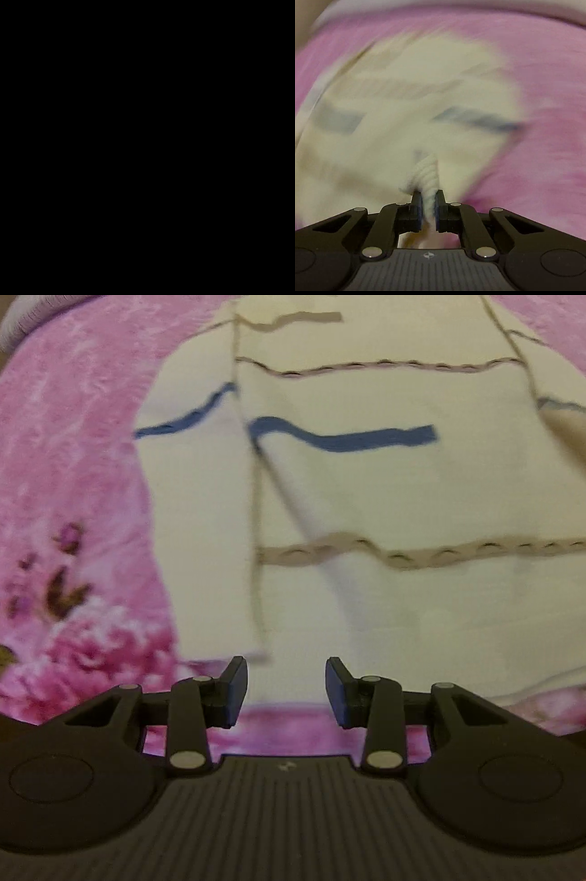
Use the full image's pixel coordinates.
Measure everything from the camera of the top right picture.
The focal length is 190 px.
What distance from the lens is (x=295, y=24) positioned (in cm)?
121.6

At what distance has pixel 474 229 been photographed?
7.3 centimetres

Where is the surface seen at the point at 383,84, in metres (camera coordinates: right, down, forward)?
(-0.131, -0.142, 0.417)

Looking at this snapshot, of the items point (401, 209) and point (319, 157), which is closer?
point (401, 209)

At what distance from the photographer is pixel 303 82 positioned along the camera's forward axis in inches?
22.02

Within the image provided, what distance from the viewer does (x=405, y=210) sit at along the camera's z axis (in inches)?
3.83

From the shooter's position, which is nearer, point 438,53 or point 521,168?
point 521,168

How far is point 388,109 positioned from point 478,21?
19.02 inches

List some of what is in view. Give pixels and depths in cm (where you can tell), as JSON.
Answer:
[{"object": "garment", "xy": [392, 106], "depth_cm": 37.0}, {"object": "sweater", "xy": [427, 179]}, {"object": "pink blanket", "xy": [572, 106], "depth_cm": 32.3}]

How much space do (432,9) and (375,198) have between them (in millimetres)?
805

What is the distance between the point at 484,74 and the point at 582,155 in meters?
0.26

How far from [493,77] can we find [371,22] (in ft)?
2.39

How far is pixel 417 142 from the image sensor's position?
1.035ft

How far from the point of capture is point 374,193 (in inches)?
10.05

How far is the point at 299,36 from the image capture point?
131.7 centimetres

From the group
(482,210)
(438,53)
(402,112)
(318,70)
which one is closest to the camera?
(482,210)

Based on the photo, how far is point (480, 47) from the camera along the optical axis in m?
0.47

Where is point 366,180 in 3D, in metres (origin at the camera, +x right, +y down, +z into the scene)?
(-0.110, 0.052, 0.269)
